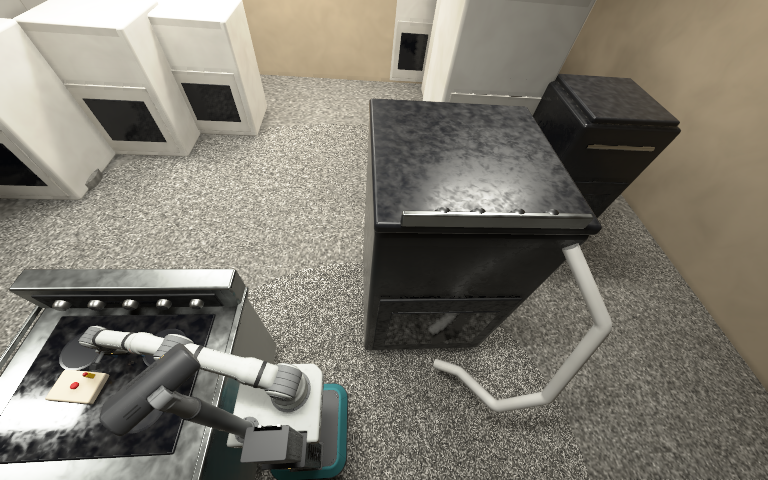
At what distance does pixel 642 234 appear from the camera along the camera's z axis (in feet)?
11.34

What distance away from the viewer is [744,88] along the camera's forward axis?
2643 millimetres

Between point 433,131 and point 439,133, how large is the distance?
0.03 metres

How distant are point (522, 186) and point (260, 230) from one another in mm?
2529

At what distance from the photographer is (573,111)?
2318 millimetres

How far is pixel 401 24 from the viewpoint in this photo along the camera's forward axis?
450.0 cm

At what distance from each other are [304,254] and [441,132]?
6.100ft

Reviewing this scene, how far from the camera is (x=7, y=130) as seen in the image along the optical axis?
8.033 feet

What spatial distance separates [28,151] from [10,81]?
0.55 m

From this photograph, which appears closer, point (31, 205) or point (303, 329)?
point (303, 329)

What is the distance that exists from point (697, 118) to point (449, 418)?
373.4 cm

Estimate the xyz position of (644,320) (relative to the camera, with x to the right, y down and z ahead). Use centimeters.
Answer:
(240.6, 74.3, 278.7)

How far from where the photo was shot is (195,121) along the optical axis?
373.2 cm

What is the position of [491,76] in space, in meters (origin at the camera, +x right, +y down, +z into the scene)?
(0.903, -1.373, 2.534)

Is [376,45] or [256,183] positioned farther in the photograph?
[376,45]

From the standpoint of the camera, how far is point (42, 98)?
106.19 inches

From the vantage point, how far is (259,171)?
357.5 cm

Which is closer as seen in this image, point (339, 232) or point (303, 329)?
point (303, 329)

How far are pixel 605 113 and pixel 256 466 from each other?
3.37 m

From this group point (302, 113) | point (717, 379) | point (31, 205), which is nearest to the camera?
point (717, 379)

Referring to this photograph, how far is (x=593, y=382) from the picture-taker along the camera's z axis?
241.2 centimetres

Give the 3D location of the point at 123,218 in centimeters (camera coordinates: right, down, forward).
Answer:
(-259.5, -21.4, 300.7)

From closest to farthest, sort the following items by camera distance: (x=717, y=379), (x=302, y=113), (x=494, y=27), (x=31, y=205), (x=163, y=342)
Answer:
(x=163, y=342) → (x=494, y=27) → (x=717, y=379) → (x=31, y=205) → (x=302, y=113)
